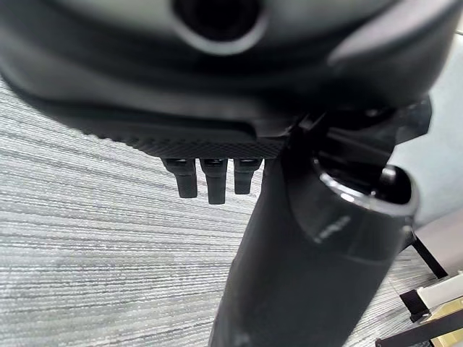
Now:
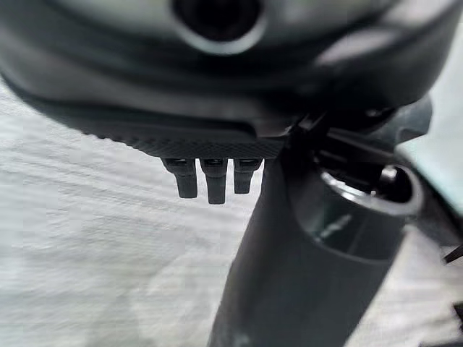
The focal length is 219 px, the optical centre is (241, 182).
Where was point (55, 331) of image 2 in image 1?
out of view
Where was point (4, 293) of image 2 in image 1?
out of view
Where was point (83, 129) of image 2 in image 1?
on the gripper
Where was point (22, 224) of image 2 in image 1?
out of view
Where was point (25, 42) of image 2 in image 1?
on the gripper
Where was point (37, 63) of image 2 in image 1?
on the gripper
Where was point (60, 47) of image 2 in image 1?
on the gripper
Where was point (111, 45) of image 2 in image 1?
on the gripper
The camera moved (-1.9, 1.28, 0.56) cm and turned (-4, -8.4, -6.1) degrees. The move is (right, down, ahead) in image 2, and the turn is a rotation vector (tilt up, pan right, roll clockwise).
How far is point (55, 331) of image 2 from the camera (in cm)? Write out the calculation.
Match in image 1: out of view, so can't triangulate
Estimated depth ≈ 14.9 cm
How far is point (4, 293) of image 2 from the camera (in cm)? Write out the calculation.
Match in image 1: out of view, so can't triangulate
Estimated depth ≈ 14.4 cm
